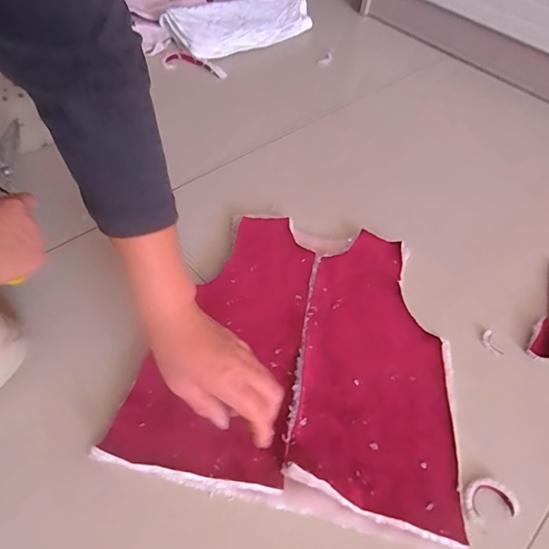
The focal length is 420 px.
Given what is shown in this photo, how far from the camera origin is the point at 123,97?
284mm

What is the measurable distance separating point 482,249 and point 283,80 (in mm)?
654

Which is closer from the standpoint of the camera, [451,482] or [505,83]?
[451,482]

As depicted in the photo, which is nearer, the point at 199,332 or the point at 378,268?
the point at 199,332

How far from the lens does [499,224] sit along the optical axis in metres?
1.041

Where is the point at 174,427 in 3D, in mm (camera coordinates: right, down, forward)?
(-97, 149, 405)

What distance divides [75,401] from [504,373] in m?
0.473

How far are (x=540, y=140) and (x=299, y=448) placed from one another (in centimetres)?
85.5

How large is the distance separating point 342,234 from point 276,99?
354 millimetres

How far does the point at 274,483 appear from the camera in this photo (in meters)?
0.379

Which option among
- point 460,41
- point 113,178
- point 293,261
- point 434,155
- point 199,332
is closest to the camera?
point 113,178

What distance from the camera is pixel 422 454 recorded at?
0.409 meters

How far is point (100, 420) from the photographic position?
1.358ft

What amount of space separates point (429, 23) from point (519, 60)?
0.192m

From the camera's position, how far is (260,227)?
577 millimetres

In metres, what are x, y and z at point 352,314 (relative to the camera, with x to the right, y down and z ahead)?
(0.093, 0.048, 0.503)

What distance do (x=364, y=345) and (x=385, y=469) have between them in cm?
13.3

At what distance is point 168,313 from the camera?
34.3cm

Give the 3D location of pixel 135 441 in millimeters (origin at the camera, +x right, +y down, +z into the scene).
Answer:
(-131, 158, 394)

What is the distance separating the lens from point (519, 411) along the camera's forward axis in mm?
460

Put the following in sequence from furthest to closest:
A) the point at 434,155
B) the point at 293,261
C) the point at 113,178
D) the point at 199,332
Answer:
the point at 434,155 → the point at 293,261 → the point at 199,332 → the point at 113,178

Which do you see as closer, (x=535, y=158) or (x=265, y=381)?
(x=265, y=381)

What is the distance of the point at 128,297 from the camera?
47.9 centimetres
